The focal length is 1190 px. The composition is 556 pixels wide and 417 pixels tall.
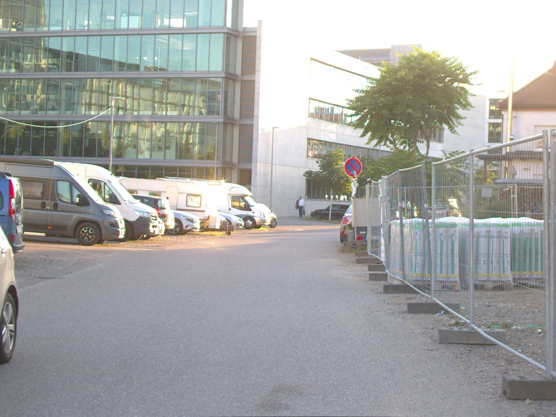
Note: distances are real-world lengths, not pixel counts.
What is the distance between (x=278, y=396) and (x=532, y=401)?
1.89 m

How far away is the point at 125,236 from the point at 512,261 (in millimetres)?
18823

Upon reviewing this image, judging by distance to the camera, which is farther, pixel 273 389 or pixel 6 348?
pixel 6 348

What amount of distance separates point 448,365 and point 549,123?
151 feet

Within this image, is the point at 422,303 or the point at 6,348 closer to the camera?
the point at 6,348

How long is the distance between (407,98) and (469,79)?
204cm

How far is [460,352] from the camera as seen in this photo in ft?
38.5

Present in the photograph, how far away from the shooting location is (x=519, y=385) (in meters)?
8.71

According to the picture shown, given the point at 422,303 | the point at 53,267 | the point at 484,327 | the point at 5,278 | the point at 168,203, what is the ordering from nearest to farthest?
the point at 5,278 < the point at 484,327 < the point at 422,303 < the point at 53,267 < the point at 168,203

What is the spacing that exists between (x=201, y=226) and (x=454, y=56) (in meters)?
16.5

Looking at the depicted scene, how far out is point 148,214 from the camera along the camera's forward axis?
133ft

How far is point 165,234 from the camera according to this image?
43.6m

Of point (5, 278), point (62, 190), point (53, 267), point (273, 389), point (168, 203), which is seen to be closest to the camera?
point (273, 389)

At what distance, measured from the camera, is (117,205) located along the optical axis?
36772 millimetres

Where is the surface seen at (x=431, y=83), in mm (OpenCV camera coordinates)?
(4768, -3881, 37035)

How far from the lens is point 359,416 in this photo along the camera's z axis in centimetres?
832

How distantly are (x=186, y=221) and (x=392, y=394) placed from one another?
138ft

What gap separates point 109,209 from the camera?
36676 mm

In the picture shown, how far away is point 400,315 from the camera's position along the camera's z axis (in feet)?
51.2

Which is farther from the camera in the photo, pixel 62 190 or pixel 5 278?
pixel 62 190

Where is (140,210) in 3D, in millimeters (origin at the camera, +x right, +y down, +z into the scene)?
(-4671, 54, 40606)

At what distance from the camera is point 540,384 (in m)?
8.80

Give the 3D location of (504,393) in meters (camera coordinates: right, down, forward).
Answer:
(1.77, 1.43, 9.26)
